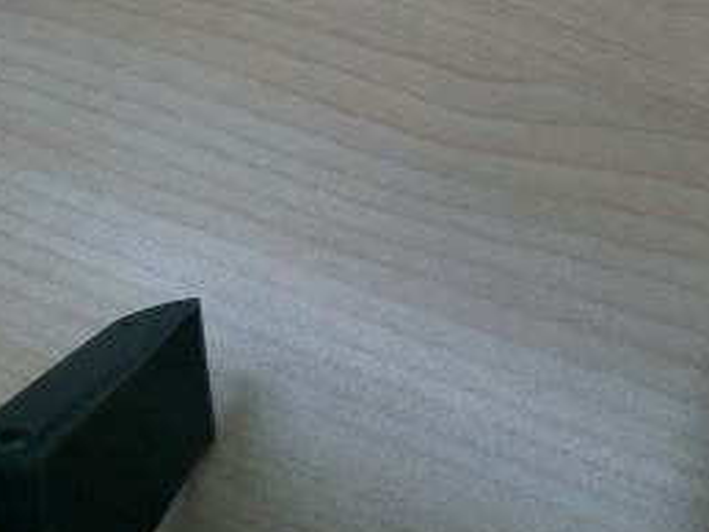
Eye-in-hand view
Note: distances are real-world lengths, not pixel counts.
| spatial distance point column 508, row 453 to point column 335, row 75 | 0.09 m |
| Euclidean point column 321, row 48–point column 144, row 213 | 0.05 m |
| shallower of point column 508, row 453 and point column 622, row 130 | point column 508, row 453 |
